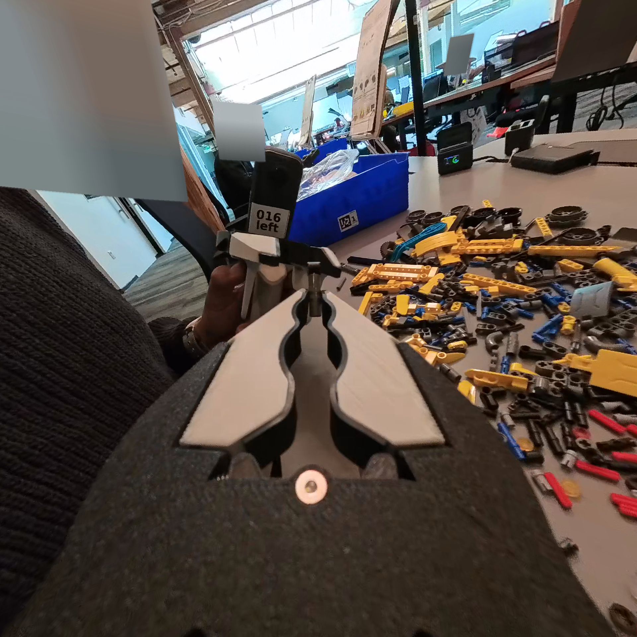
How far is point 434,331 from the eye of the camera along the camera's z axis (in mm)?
261

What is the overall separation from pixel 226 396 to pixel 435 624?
0.199ft

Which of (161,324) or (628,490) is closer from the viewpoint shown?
(628,490)

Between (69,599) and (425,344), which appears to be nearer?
(69,599)

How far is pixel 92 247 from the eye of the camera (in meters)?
3.463

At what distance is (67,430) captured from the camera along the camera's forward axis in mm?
158

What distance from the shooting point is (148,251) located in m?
4.642

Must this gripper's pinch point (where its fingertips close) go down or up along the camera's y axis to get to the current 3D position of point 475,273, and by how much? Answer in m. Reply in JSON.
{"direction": "up", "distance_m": 0.038}

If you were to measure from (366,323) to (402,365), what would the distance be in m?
0.025

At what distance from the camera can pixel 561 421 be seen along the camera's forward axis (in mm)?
167

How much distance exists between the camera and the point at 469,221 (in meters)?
0.393

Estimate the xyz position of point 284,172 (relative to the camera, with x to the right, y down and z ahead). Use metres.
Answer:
(-0.032, -0.137, 0.252)

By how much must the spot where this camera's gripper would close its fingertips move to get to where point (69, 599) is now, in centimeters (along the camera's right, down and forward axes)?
(-3.9, 5.8, -11.1)

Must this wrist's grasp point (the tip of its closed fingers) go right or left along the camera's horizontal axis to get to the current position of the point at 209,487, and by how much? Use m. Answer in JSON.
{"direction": "left", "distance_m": 0.021}

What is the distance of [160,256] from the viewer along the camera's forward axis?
4.963 meters

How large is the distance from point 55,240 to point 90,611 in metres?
0.274

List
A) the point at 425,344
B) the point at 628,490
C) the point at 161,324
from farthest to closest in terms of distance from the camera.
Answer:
the point at 161,324
the point at 425,344
the point at 628,490

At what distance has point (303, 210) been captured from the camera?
1.575ft

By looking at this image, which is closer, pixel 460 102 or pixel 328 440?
pixel 328 440

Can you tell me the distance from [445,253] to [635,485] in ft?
0.917

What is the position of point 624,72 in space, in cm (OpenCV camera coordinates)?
(146.4, -117.8, 128.0)

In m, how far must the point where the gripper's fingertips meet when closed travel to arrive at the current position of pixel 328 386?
0.126

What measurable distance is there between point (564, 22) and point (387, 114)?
323.6cm

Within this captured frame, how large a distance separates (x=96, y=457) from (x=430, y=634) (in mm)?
205

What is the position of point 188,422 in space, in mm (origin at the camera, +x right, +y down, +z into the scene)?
(-33, 27, 68)

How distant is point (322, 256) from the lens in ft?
0.528

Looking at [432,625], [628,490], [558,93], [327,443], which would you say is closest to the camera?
[432,625]
